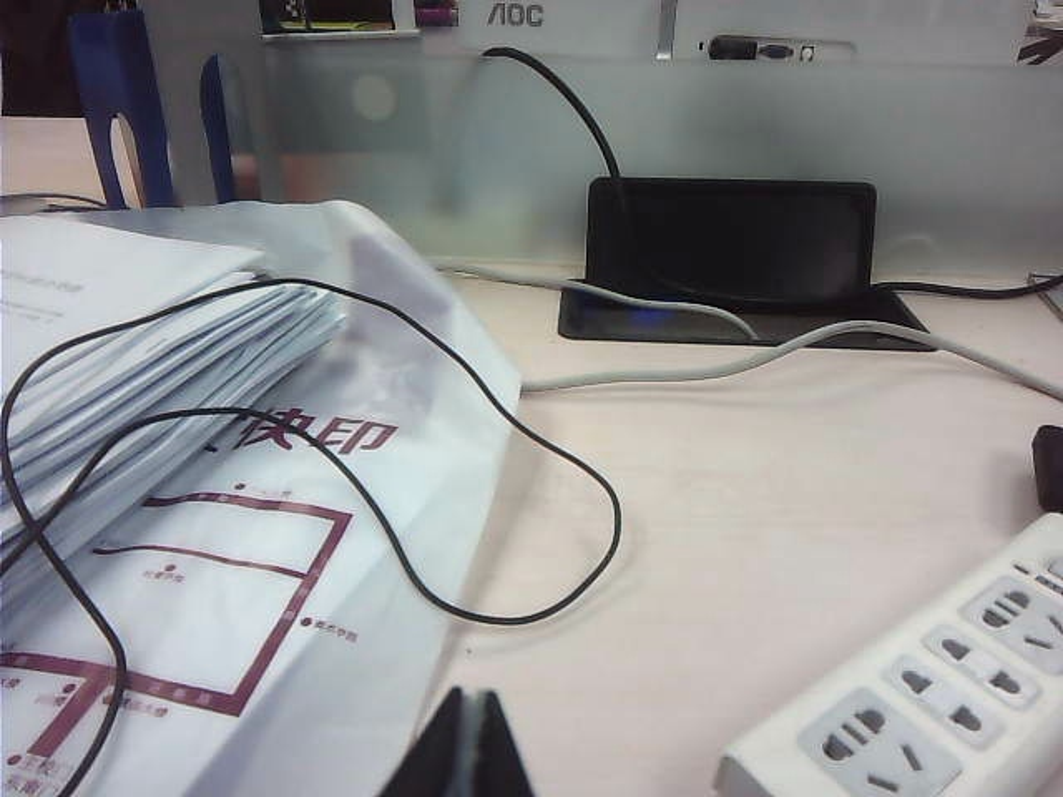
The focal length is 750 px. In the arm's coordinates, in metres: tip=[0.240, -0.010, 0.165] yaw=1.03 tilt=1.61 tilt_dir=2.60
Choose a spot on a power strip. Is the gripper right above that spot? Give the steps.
Power strip: at (947, 709)
Spot straight below the gripper: below the picture
Offset right in the picture ≈ 0.127 m
Offset up in the picture ≈ 0.099 m
Picture right, in the arm's axes = (cos(yaw), sin(yaw)) = (cos(1.03), sin(1.03)) = (0.515, 0.857)
Picture up, in the arm's axes = (-sin(yaw), cos(yaw)) = (-0.857, 0.515)
Move = offset right · picture right + offset up · picture up = 0.127 · (0.515, 0.857) + 0.099 · (-0.857, 0.515) = (-0.019, 0.160) m
New position = tip + move = (0.240, -0.010) + (-0.019, 0.160) = (0.221, 0.150) m
Distance to move = √((-0.019)² + 0.160²) = 0.161 m
Lined up (within 0.02 m)? 0.161 ≥ 0.02, so no
